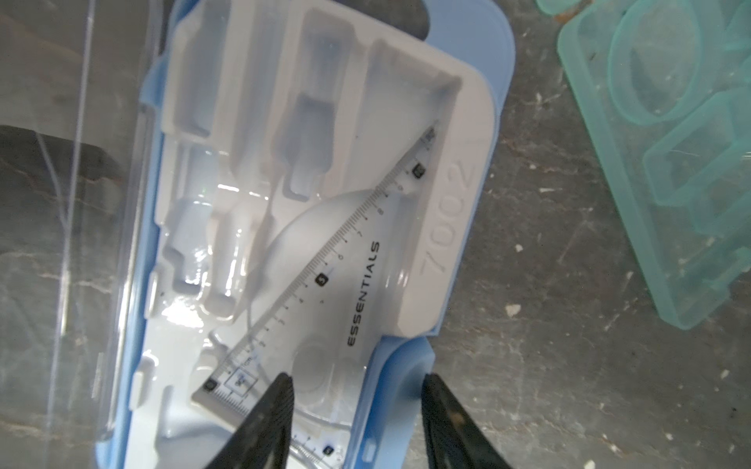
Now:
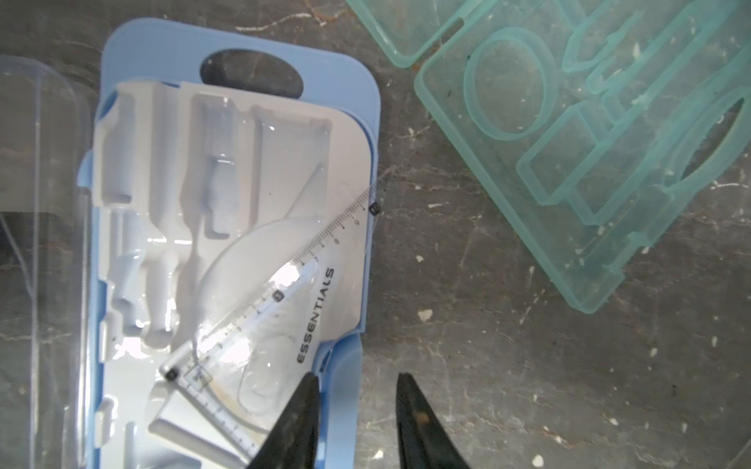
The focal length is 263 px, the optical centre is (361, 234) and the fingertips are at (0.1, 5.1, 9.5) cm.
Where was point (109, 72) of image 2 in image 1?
out of view
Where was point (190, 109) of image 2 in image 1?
[301, 27]
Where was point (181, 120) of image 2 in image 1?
[288, 41]
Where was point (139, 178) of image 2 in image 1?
[223, 108]
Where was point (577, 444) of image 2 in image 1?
[630, 454]
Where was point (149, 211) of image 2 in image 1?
[230, 151]
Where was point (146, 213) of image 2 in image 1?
[223, 153]
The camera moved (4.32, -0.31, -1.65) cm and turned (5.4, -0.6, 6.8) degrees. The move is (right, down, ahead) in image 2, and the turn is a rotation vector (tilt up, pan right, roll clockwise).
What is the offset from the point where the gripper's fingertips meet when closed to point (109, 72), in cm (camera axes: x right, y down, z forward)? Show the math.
In image 1: out of view, so can't triangulate
Depth by eye ≈ 9.1 cm
Right of the camera ≈ -8.7 cm
Down from the camera ≈ -5.3 cm
Offset = (right, down, depth) - fingertips = (-8.7, -5.3, 9.1) - (0.1, 5.1, 9.5) = (-8.8, -10.4, -0.4) cm
Between the fingers? no
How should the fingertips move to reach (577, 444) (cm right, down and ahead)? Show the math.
In image 1: (630, 454)
Lens distortion: small
Without the rotation = (630, 454) rotated by (-5.4, 0.6, -6.8) degrees = (687, 464)
Disparity in x = 687 - 577 = 110 px
Pixels from centre = 687 - 361 = 326 px
Depth = (focal length × move right - pixels from centre × move ahead) / disparity = (263 × 4.32 - 326 × (-1.65)) / 110 = (1136.16 - (-537.9)) / 110 = 1674.06 / 110 = 15.2 cm
Right of the camera ≈ 12.5 cm
Down from the camera ≈ 11.3 cm
Offset = (right, down, depth) - fingertips = (12.5, 11.3, 15.2) - (0.1, 5.1, 9.5) = (12.4, 6.2, 5.7) cm
Between the fingers? no
